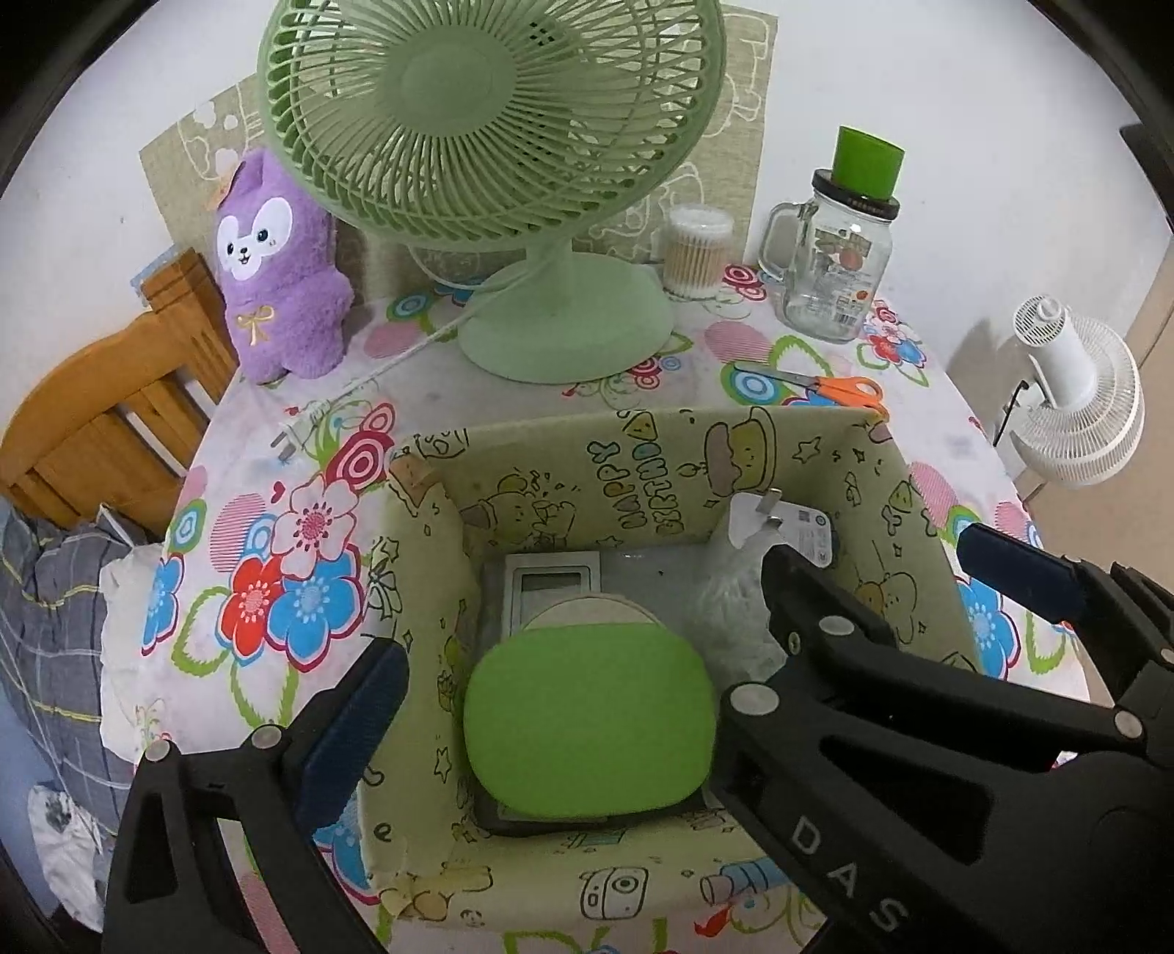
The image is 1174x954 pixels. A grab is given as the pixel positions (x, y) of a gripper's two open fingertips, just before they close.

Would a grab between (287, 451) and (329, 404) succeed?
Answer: No

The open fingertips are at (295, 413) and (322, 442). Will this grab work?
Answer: Yes

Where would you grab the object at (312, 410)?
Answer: [[272, 464], [338, 396]]

